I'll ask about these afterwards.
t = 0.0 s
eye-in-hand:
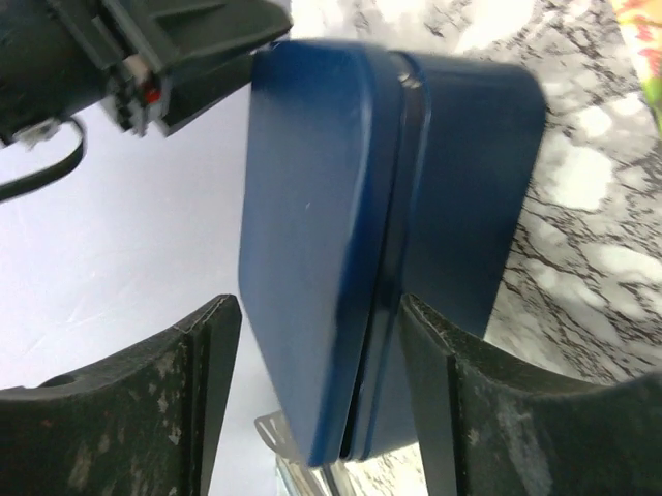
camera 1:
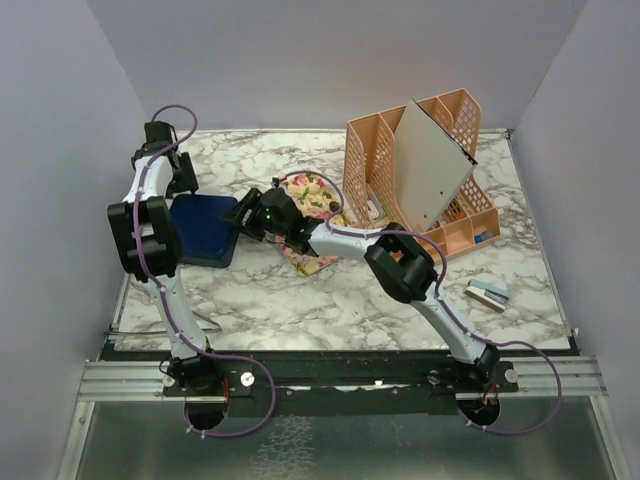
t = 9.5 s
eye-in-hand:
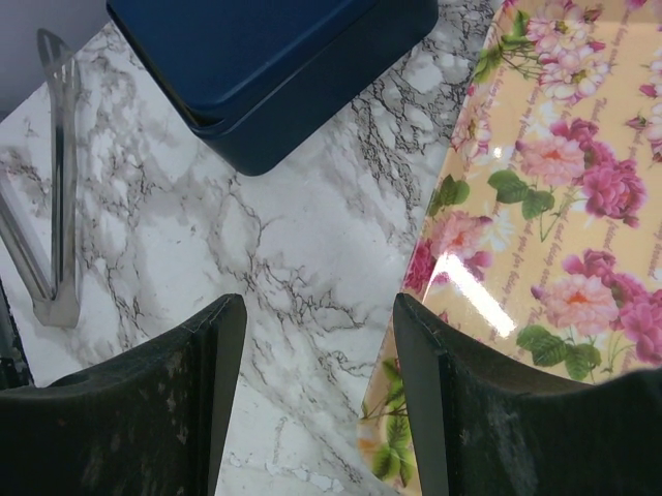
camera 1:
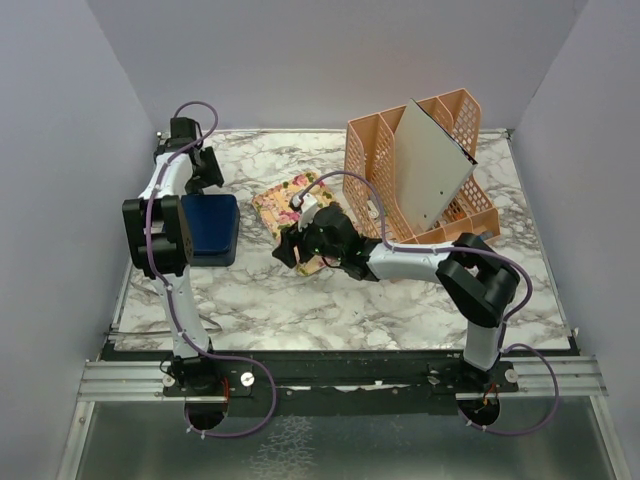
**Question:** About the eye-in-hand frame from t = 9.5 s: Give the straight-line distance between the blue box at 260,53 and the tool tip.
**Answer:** about 15.7 cm

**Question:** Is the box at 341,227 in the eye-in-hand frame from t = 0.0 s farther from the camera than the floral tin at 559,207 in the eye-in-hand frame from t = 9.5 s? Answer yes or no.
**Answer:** no

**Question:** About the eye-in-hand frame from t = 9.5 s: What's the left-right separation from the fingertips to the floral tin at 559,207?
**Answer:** right by 12.8 cm

